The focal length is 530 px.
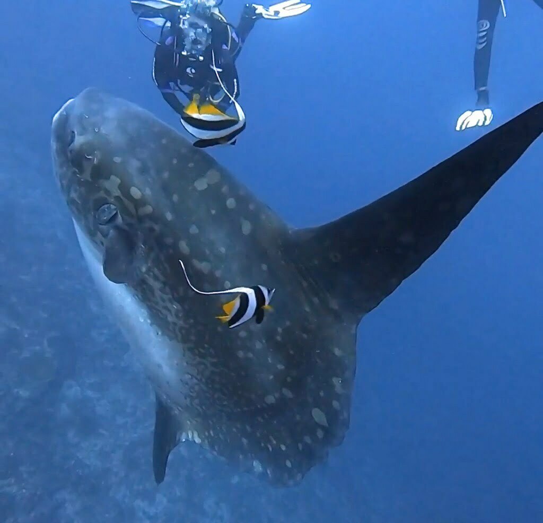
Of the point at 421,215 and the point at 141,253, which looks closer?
the point at 421,215

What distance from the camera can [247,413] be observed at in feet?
9.10

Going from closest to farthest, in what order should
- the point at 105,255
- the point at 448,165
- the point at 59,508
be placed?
the point at 448,165
the point at 105,255
the point at 59,508

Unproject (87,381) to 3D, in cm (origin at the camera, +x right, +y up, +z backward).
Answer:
(-388, -254, -1119)

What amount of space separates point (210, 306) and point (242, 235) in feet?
1.23

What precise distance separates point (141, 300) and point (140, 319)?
0.14 metres

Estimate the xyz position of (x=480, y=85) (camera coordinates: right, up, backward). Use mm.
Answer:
(3319, 2805, -8430)

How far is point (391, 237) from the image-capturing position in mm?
2146

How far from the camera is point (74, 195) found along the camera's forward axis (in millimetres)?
2570

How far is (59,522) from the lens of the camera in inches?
346

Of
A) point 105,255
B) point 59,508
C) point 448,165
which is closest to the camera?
point 448,165

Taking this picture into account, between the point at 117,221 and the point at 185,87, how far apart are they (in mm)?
4612

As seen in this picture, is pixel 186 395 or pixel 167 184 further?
pixel 186 395

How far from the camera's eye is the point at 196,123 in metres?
2.61

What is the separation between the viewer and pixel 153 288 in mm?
2582

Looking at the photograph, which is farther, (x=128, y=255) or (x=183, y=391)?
(x=183, y=391)

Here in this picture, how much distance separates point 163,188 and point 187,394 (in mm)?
1191

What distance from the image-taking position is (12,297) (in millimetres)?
11516

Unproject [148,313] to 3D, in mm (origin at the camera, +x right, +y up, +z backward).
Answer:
(-627, -263, -2693)

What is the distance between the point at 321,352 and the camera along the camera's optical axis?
2.51 m

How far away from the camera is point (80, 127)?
2.49m

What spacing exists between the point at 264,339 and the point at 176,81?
469 centimetres

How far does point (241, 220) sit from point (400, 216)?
73 centimetres
